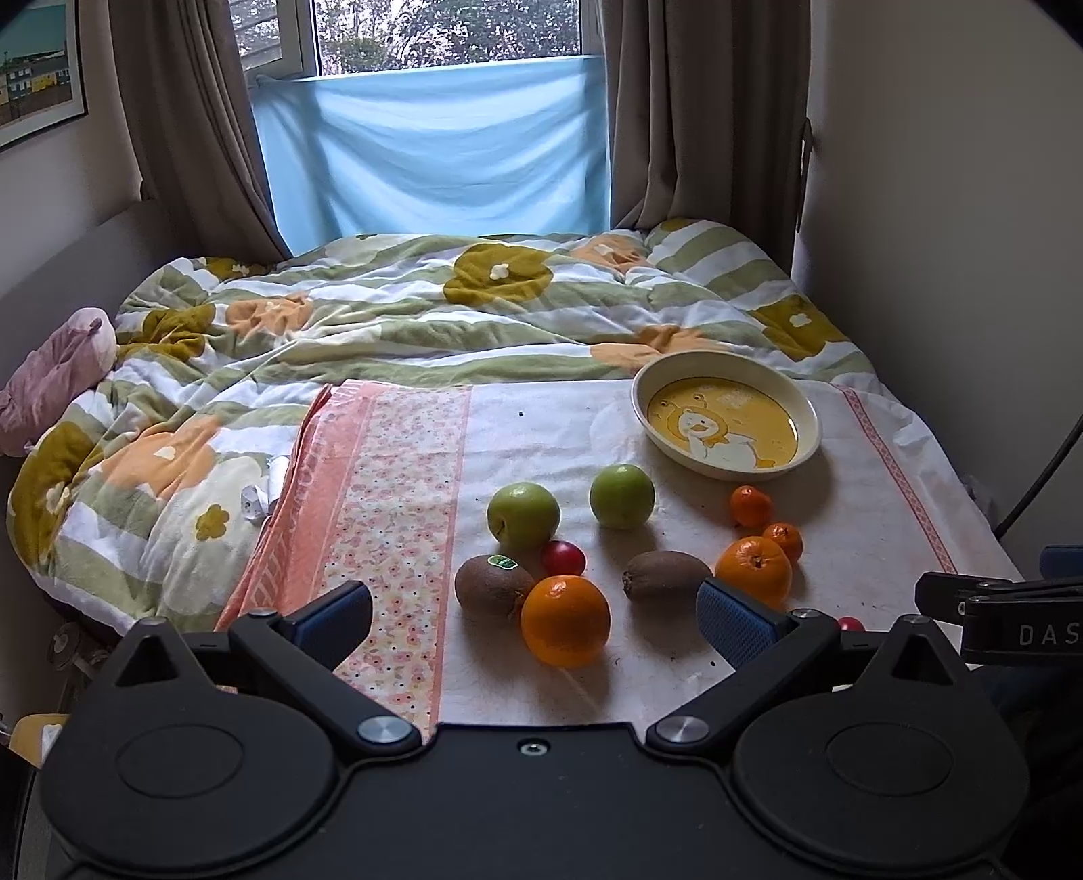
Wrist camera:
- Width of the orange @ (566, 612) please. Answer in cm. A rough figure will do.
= 6
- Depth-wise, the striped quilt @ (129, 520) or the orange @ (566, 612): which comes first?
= orange
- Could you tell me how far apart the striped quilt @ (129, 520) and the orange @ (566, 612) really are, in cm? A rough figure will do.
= 78
